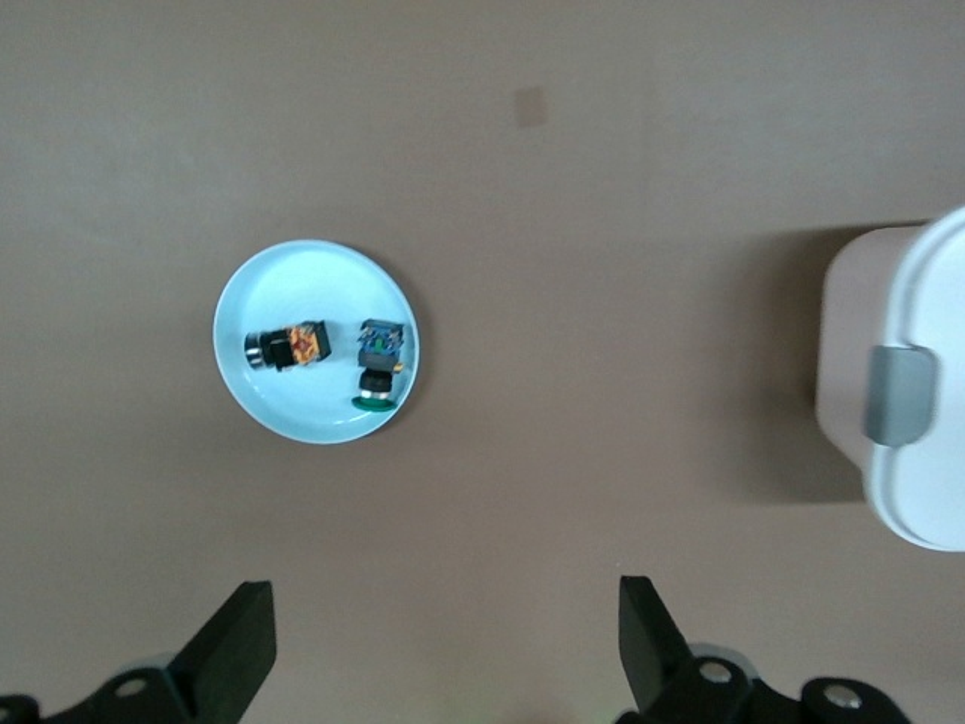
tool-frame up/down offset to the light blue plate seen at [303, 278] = 11.1 cm up
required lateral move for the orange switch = left
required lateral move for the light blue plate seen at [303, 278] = left
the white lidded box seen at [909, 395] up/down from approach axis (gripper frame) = 2.7 cm up
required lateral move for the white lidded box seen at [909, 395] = right
